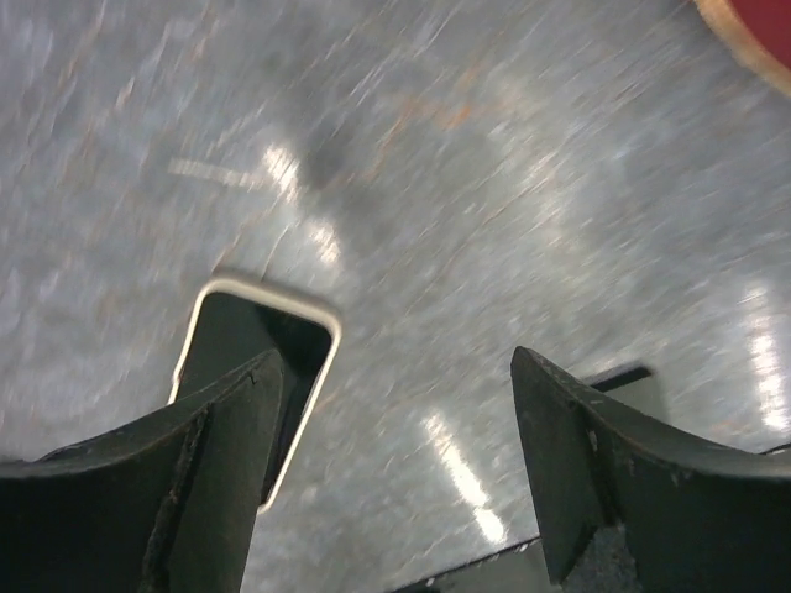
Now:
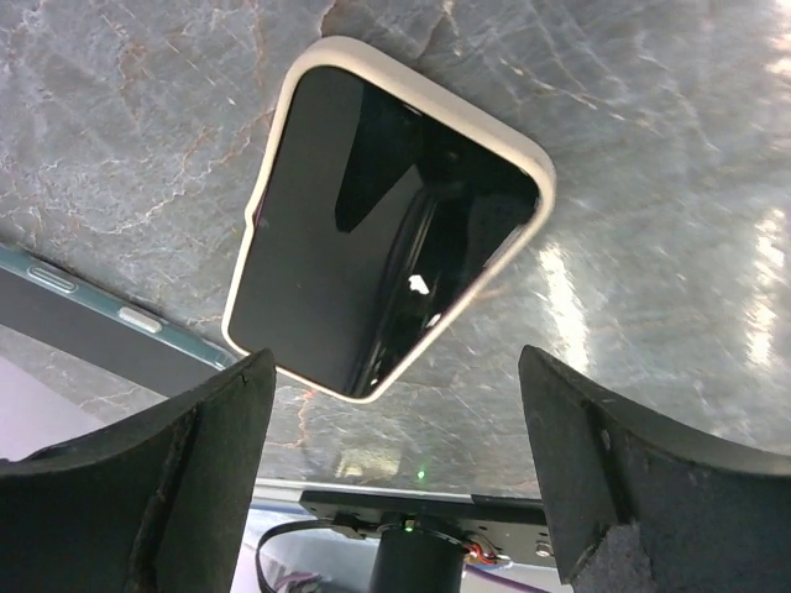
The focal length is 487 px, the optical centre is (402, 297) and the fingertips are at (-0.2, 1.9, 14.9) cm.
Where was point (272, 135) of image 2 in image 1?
[191, 325]
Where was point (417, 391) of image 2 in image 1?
[302, 494]
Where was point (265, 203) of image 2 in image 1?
[186, 366]
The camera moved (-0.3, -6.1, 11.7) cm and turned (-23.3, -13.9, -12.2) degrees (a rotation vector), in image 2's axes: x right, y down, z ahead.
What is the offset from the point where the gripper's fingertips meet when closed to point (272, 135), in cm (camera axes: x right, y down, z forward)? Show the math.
In image 1: (191, 325)
Lens distortion: too large to triangulate
Depth by eye ≈ 13.6 cm
Right of the camera = (x − centre x) × depth ÷ focal length = (272 − 402) × 13.6 ÷ 487 = -3.6 cm
Down from the camera = (y − centre y) × depth ÷ focal length = (135 − 297) × 13.6 ÷ 487 = -4.5 cm
Offset = (right, down, depth) − fingertips = (-3.6, -4.5, 13.6) − (-0.2, 1.9, 14.9) = (-3.4, -6.4, -1.3) cm
If I closed now, would that point be between the fingertips? no
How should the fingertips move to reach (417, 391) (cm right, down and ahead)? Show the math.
In image 1: (302, 494)
Lens distortion: small
Corrected for the turn = (302, 494) rotated by (23.3, 13.9, 12.2) degrees = (409, 274)
Disparity in y = 274 − 391 = -117 px
Pixels from centre = 274 − 297 = -23 px
Depth = (focal length × move down − pixels from centre × move ahead) ÷ disparity = (487 × (-6.1) − (-23) × 11.7) ÷ (-117) = (-2970.7 − (-269.1)) ÷ (-117) = -2701.6 ÷ (-117) = 23.1 cm
Right of the camera = (x − centre x) × depth ÷ focal length = (417 − 402) × 23.1 ÷ 487 = 0.7 cm
Down from the camera = (y − centre y) × depth ÷ focal length = (391 − 297) × 23.1 ÷ 487 = 4.5 cm
Offset = (right, down, depth) − fingertips = (0.7, 4.5, 23.1) − (-0.2, 1.9, 14.9) = (0.9, 2.6, 8.2) cm
If I closed now, would that point be between the fingertips? no
